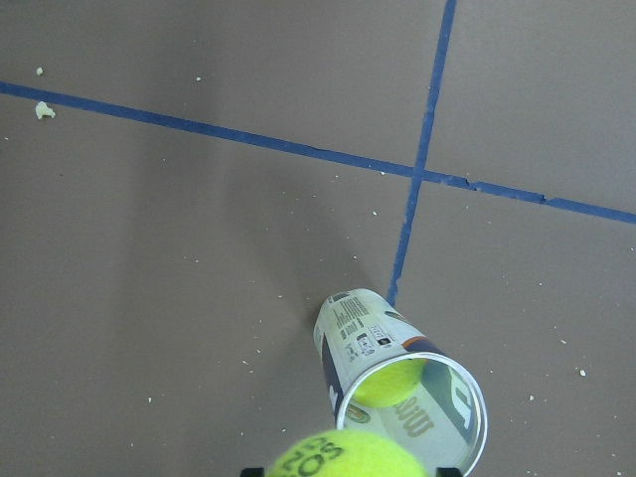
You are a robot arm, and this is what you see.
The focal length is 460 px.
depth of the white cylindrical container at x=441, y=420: 28.0 centimetres
